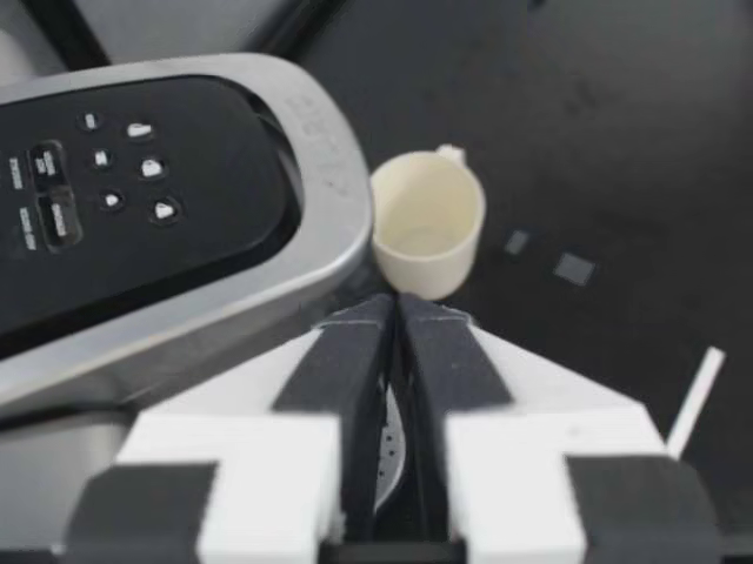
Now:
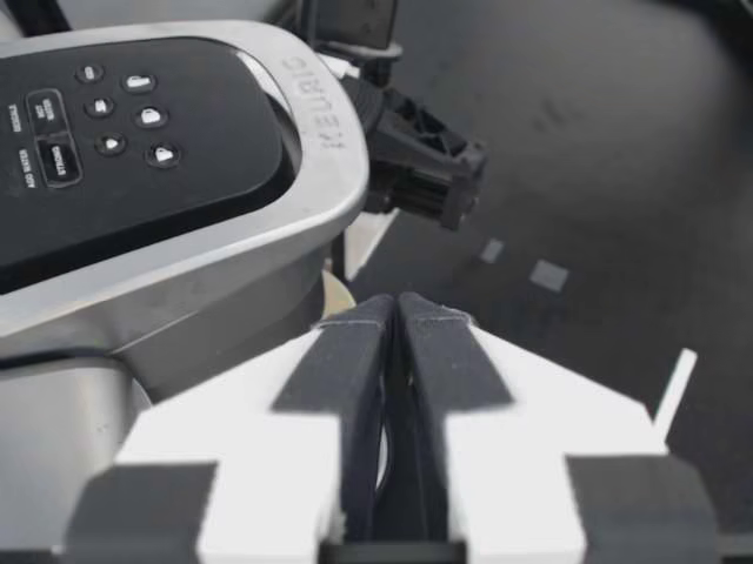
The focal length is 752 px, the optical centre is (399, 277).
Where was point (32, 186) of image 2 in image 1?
[32, 247]
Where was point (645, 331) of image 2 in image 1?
[671, 329]
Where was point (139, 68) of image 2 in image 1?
[140, 114]
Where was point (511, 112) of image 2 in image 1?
[539, 95]
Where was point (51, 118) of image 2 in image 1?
[51, 172]
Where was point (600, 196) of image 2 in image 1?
[630, 186]
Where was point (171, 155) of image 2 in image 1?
[171, 211]
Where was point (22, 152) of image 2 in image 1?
[23, 210]
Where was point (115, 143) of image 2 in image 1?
[116, 200]
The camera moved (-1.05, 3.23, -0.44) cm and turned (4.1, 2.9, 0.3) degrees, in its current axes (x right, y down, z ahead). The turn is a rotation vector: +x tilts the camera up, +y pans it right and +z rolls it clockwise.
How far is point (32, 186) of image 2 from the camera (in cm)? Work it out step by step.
Match in image 1: (32, 247)
Lens distortion: small
Corrected for the turn = (32, 247) rotated by (-4.1, -2.9, -0.3) degrees = (-16, 303)
Disparity in y = 303 - 186 = 117 px
Pixels from centre = 303 - 277 = 26 px
Depth = (focal length * move down - pixels from centre * move ahead) / disparity = (752 * 3.23 - 26 * (-0.44)) / 117 = (2428.96 - (-11.44)) / 117 = 2440.4 / 117 = 20.9 cm
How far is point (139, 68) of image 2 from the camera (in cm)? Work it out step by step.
Match in image 1: (140, 114)
Lens distortion: small
Corrected for the turn = (140, 114) rotated by (-4.1, -2.9, -0.3) degrees = (100, 169)
Disparity in y = 169 - 68 = 101 px
Pixels from centre = 169 - 277 = -108 px
Depth = (focal length * move down - pixels from centre * move ahead) / disparity = (752 * 3.23 - (-108) * (-0.44)) / 101 = (2428.96 - 47.52) / 101 = 2381.44 / 101 = 23.6 cm
